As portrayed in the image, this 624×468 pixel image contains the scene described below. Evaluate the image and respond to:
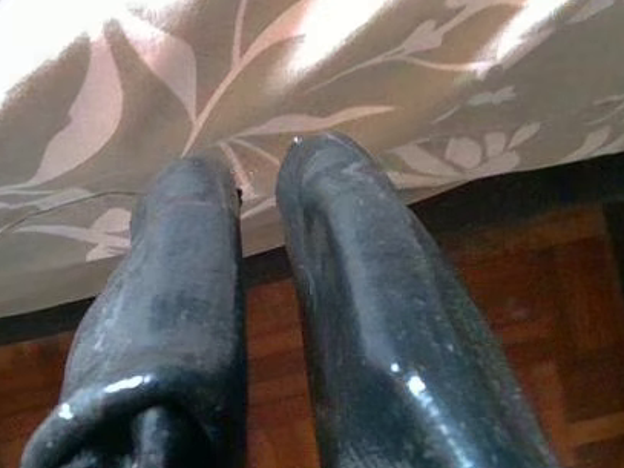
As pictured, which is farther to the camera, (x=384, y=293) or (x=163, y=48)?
(x=163, y=48)

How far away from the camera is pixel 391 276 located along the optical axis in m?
0.06

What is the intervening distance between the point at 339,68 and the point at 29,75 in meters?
0.08

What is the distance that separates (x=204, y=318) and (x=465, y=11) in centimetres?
13.1

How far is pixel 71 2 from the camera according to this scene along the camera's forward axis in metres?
0.12

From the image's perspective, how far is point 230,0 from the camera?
0.437 feet

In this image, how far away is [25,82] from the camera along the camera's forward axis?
126mm

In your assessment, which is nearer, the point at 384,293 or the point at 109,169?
the point at 384,293

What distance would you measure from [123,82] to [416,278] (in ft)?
0.32

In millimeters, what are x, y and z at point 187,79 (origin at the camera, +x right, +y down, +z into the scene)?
(-30, -37, 145)

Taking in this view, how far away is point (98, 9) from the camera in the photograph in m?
0.12

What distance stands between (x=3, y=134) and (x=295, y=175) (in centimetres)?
7.9

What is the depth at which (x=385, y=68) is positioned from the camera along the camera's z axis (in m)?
0.17

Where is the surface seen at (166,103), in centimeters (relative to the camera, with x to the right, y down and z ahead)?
(-3.6, -3.2, 14.7)

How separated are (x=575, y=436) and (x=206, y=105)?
0.82 m

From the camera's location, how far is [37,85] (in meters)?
0.13

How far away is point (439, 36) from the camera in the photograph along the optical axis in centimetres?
16.7

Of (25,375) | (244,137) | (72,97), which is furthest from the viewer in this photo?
(25,375)

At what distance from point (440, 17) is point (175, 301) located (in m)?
0.13

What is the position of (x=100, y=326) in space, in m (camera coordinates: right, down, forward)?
(-0.022, 0.010, 0.061)

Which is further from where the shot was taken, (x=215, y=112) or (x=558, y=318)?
(x=558, y=318)

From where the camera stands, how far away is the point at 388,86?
177 millimetres

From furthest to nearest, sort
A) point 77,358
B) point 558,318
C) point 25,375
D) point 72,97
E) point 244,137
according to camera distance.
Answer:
point 558,318 → point 25,375 → point 244,137 → point 72,97 → point 77,358
